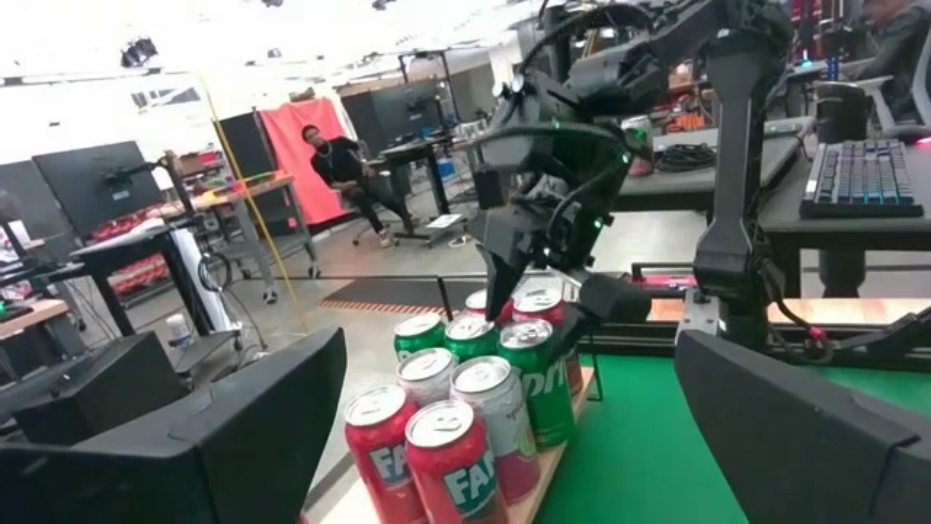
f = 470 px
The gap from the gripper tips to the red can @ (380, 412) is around 12.3 inches.
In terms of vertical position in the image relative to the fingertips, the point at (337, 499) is further down.
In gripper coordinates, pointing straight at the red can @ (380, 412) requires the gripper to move down.
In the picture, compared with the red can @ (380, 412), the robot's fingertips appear higher.
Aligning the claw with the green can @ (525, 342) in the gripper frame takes 1.6 inches right and 6.3 inches down.
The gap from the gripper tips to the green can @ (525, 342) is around 13.2 inches.
